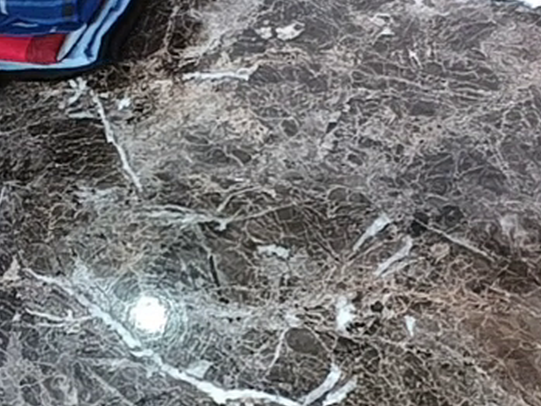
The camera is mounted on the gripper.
1. How far does the surface at (360, 10) lie from the point of view of this shot?
1. 200 mm
2. 295 mm
2. 295 mm
2. Is the surface at (41, 92) nearer the camera than the surface at (481, 92), or is it the reverse?
1. the surface at (481, 92)
2. the surface at (41, 92)
1. the surface at (481, 92)
3. Which of the surface at (453, 318) and the surface at (20, 318) is the camera farther from?
1. the surface at (20, 318)
2. the surface at (453, 318)
1. the surface at (20, 318)
